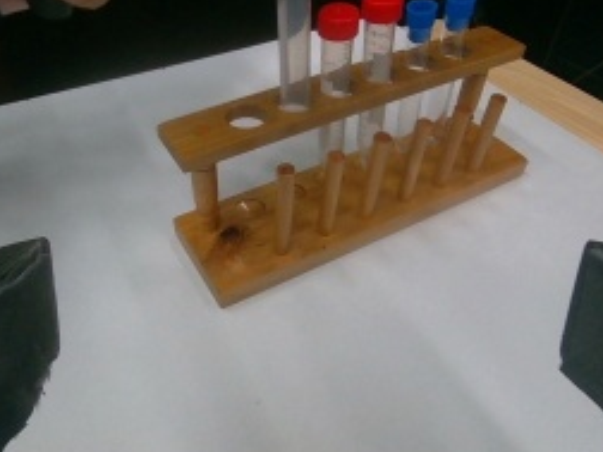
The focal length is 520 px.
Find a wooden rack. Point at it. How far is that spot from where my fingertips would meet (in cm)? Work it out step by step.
Where the fingertips would meet: at (296, 259), depth ≈ 11.2 cm
Wooden rack: at (257, 235), depth ≈ 31.2 cm
Forward = object depth − fingertip depth = 31.2 − 11.2 = 20.0 cm
Right of the fingertips ≈ -0.8 cm
Down from the fingertips ≈ -0.3 cm
Straight-line distance = √(forward² + right² + down²) = √(20.0² + (-0.8)² + (-0.3)²) = 20.0 cm
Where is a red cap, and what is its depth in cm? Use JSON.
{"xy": [338, 17], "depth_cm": 25.8}
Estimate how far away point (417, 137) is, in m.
0.297
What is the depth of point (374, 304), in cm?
29.4
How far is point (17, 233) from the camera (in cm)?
33.9
